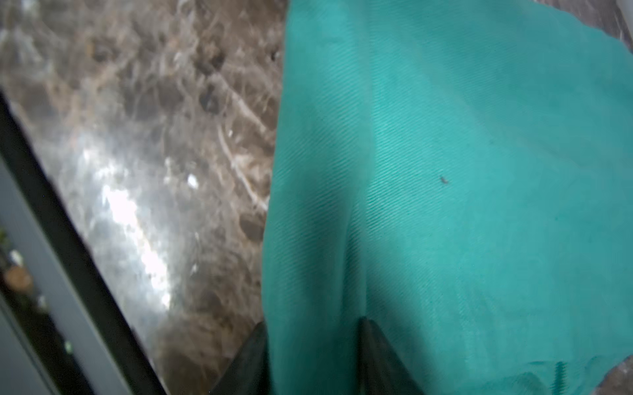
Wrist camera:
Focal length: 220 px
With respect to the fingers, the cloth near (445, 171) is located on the right.
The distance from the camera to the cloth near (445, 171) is 4 inches.
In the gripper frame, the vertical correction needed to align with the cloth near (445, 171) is 2 inches up.
